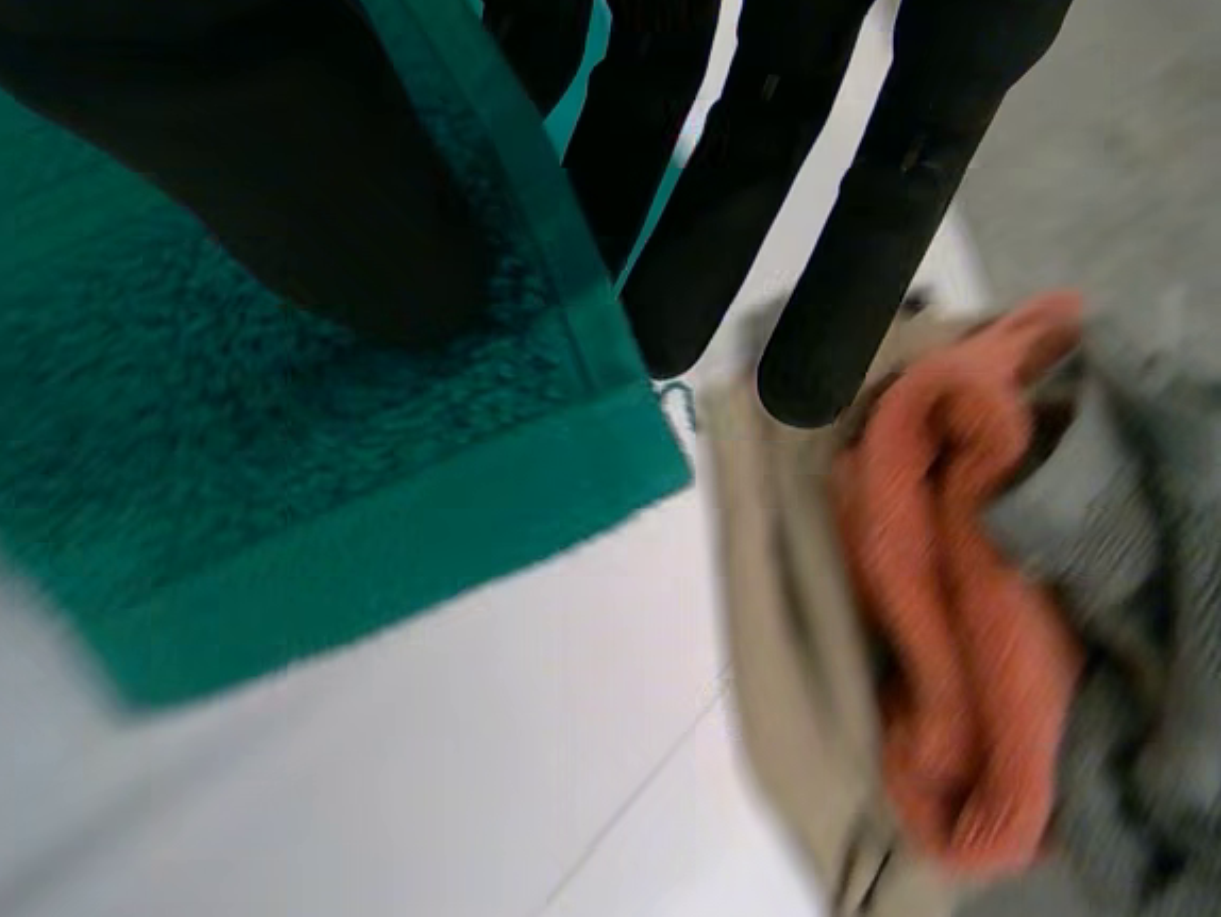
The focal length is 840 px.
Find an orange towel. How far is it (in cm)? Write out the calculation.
Pixel: (988, 652)
Edges: (954, 869), (957, 343)
Size in the image = √((957 - 954)² + (869 - 343)²) = 526 px
Actual size ≈ 17.0 cm
Depth = focal length · actual size / size in the image = 840 · 17.0 / 526 = 27.1 cm
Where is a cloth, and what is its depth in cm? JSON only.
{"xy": [1124, 522], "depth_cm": 22.4}
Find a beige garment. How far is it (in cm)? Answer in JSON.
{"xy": [798, 649], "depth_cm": 29.6}
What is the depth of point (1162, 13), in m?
0.509
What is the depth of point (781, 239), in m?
0.399
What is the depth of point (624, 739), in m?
0.255
